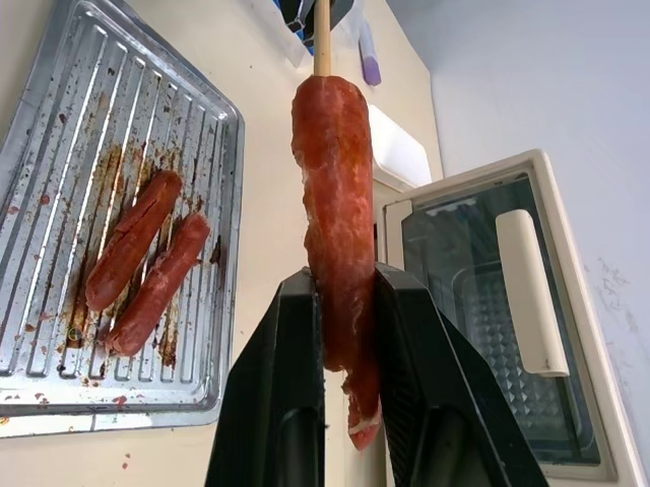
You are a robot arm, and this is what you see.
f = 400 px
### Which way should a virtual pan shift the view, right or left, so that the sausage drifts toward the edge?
right

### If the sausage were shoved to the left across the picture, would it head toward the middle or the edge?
the edge

